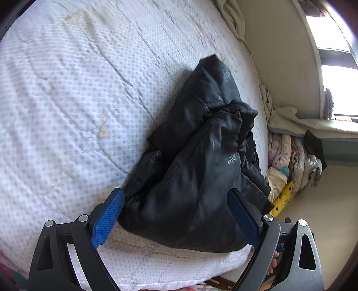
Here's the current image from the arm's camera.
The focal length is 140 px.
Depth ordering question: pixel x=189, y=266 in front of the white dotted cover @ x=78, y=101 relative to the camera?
nope

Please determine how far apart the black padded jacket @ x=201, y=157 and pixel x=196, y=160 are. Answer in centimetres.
0.6 cm

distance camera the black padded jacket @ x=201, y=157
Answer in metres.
0.120 m

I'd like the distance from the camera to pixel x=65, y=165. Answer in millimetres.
92 mm

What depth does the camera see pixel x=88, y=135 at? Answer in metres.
0.109 m

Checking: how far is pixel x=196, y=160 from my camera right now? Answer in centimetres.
12.1 cm

